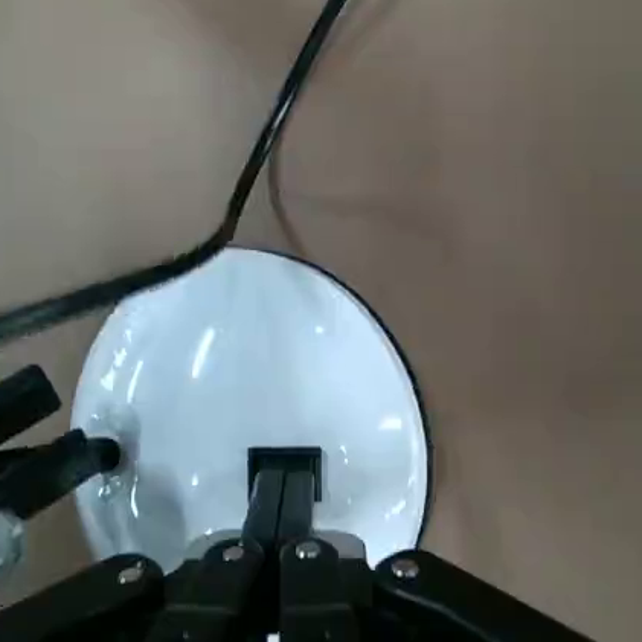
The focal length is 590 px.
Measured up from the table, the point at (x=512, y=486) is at 0.0 centimetres.
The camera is 18.0 centimetres above the table.
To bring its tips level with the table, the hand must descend 3.8 centimetres.
